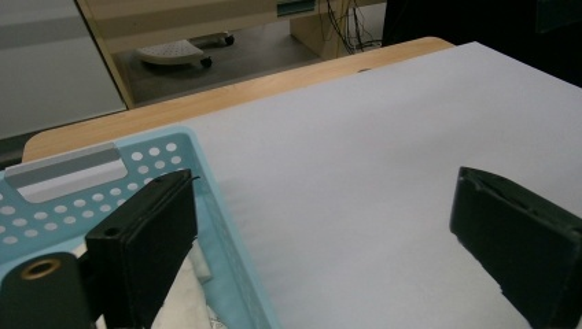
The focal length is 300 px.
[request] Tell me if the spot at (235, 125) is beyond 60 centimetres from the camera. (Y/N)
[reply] N.
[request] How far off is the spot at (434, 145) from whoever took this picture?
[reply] 37.8 centimetres.
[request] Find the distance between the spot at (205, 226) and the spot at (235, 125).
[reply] 16.4 centimetres.
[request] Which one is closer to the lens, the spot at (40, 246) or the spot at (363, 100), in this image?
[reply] The spot at (40, 246).
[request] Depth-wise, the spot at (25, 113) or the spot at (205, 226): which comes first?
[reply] The spot at (205, 226).
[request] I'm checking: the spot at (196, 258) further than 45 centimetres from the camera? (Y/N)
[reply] N.
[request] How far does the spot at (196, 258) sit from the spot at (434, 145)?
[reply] 30.9 centimetres.
